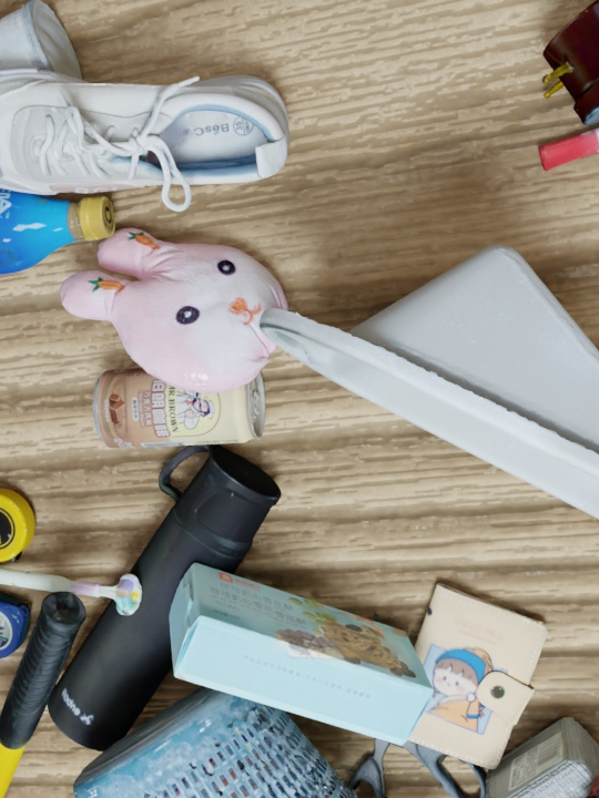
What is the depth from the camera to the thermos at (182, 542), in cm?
76.8
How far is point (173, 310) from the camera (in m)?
0.68
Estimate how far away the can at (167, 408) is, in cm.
73.4
